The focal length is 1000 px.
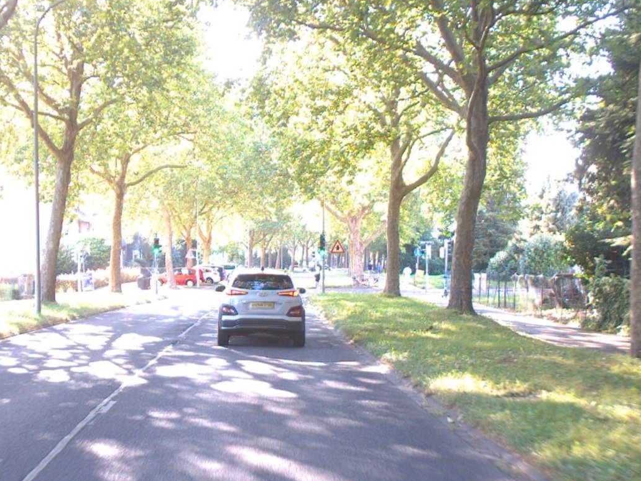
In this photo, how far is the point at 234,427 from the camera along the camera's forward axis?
9787 millimetres

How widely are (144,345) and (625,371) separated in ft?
33.5

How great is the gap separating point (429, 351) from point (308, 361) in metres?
2.10

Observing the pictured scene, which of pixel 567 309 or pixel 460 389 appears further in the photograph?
pixel 567 309

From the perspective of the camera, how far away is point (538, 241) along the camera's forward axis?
248ft

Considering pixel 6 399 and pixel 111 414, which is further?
pixel 6 399

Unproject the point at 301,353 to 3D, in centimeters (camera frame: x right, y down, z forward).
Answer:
(-35, 201, 1874)

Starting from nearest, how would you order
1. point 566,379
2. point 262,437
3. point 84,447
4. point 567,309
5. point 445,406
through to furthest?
point 84,447, point 262,437, point 445,406, point 566,379, point 567,309

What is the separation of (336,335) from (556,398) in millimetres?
13820

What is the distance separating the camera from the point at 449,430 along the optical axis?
9876 millimetres

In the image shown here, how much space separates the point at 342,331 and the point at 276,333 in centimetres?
441

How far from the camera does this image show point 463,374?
13.3m

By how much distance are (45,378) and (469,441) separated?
704 centimetres

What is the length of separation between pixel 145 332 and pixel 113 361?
7.93m

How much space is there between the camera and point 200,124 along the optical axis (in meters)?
49.6

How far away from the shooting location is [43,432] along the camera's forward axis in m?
9.23

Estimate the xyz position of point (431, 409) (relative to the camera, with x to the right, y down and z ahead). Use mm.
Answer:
(1237, 1806, 11273)

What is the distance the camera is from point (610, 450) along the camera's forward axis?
790 cm

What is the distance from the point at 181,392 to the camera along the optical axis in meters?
12.5

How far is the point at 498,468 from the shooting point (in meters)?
7.88

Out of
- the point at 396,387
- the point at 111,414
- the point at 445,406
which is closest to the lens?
the point at 111,414

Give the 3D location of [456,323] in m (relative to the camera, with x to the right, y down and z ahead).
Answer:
(3.34, 1.95, 24.92)

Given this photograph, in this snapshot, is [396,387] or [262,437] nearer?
[262,437]
